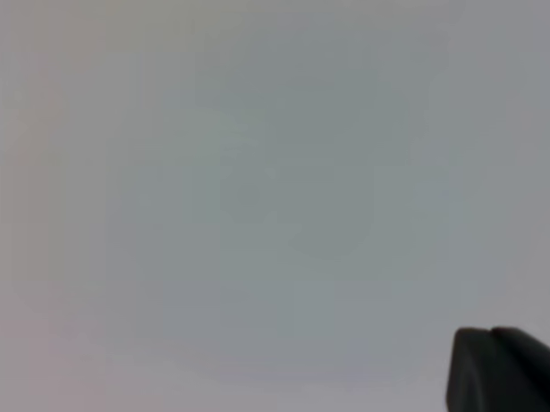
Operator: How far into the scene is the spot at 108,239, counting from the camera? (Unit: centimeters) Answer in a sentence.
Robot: In this image, the depth of the spot at 108,239 is roughly 33.8 cm.
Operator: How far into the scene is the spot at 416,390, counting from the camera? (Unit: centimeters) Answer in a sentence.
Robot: In this image, the depth of the spot at 416,390 is roughly 36.8 cm.
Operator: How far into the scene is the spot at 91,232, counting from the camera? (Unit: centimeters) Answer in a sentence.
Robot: In this image, the depth of the spot at 91,232 is roughly 33.7 cm.
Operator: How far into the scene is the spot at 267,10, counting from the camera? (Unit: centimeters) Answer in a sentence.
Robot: In this image, the depth of the spot at 267,10 is roughly 30.9 cm.
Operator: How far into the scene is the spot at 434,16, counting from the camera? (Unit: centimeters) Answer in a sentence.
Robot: In this image, the depth of the spot at 434,16 is roughly 31.3 cm.
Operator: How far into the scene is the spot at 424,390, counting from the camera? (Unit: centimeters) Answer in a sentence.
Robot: In this image, the depth of the spot at 424,390 is roughly 36.8 cm.
